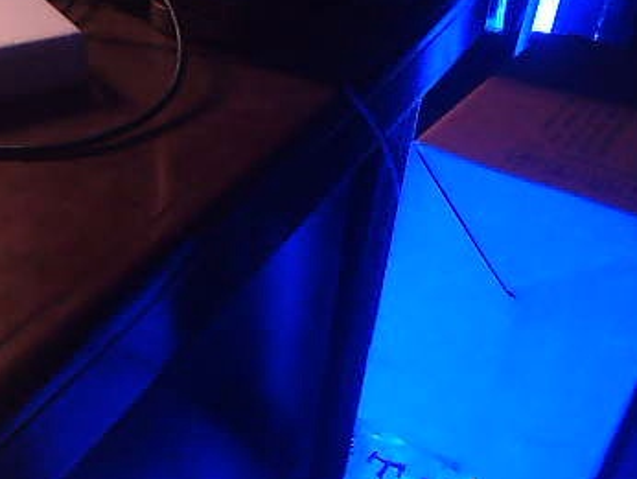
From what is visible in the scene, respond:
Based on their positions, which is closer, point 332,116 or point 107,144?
point 107,144

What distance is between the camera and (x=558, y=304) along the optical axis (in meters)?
0.350

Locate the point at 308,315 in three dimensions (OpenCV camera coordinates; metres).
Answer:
(-0.009, 0.072, 0.783)

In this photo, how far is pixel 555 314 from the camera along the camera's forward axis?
353mm

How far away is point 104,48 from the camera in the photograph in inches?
18.77

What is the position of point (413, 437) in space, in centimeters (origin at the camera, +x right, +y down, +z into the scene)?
(4.8, 10.0, 42.0)

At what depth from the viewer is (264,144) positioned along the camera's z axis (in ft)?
1.312

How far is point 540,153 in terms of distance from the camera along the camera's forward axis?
353 millimetres

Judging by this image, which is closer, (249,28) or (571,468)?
(571,468)

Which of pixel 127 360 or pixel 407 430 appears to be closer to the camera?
pixel 127 360

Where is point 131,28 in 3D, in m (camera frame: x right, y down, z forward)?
(-0.112, -0.125, 0.503)

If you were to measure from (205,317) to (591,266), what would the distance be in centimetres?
16.0

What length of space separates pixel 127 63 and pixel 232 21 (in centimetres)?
7.0

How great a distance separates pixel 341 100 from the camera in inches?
17.89

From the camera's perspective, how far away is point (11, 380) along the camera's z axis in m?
0.261

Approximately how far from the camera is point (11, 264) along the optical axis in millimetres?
306

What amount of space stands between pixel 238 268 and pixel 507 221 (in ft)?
0.393

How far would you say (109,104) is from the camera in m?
0.420

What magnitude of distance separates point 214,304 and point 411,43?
24.3cm

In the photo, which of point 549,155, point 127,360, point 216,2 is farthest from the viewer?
point 216,2

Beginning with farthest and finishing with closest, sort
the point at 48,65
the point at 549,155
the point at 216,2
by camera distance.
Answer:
the point at 216,2 → the point at 48,65 → the point at 549,155

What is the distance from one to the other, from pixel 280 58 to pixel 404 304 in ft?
0.581

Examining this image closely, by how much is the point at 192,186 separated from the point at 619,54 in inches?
9.39
